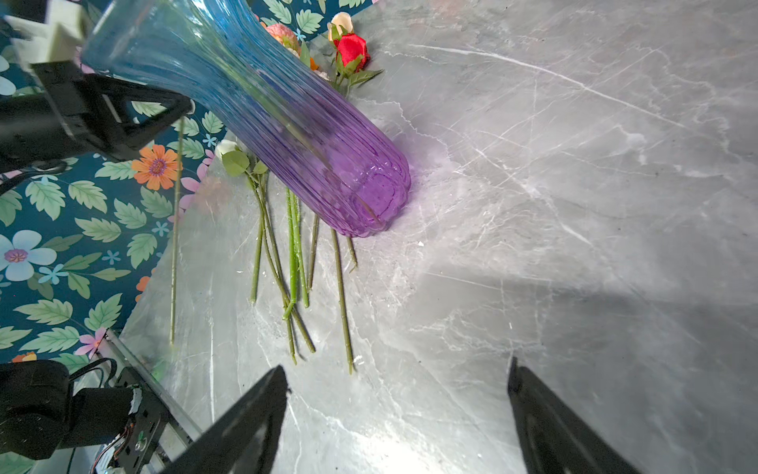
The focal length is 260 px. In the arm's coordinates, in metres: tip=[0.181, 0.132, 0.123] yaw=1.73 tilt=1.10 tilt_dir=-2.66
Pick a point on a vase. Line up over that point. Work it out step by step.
Vase: pixel (196, 48)
Where the gripper would land: (485, 387)
Gap right in the picture ≈ -0.075 m
Gap up in the picture ≈ 0.149 m
Picture right, in the arm's axes = (cos(yaw), sin(yaw)) = (cos(1.73), sin(1.73)) = (-0.159, 0.987)
Picture up, in the arm's axes = (-sin(yaw), cos(yaw)) = (-0.987, -0.159)
Move = gap right × picture right + gap up × picture up = -0.075 × (-0.159, 0.987) + 0.149 × (-0.987, -0.159) = (-0.135, -0.098) m
Target = tip + move = (0.181, 0.132) + (-0.135, -0.098) = (0.046, 0.034) m
Distance to move = √((-0.135)² + (-0.098)²) = 0.167 m
Lined up already (within 0.02 m)? 0.167 ≥ 0.02, so no
